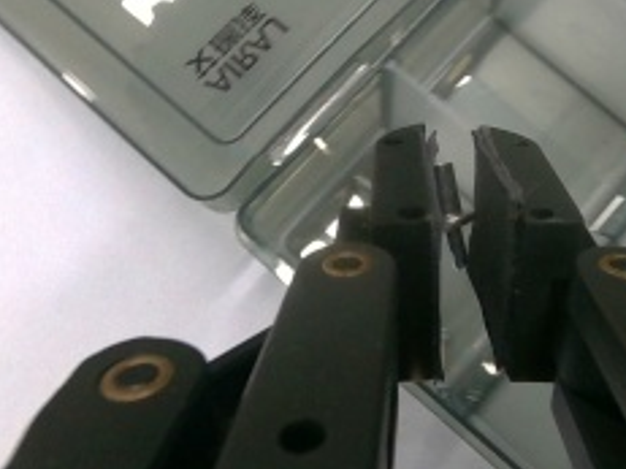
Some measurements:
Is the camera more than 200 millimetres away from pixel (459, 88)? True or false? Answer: False.
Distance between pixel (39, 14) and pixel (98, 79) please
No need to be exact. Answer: 28 millimetres.
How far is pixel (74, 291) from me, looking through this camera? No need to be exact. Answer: 174 millimetres.
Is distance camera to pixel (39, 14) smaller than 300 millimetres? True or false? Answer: True.
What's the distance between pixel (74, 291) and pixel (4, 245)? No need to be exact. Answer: 24 millimetres.
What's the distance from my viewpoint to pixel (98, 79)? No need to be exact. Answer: 168 millimetres.
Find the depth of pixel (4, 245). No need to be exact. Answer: 178 millimetres.
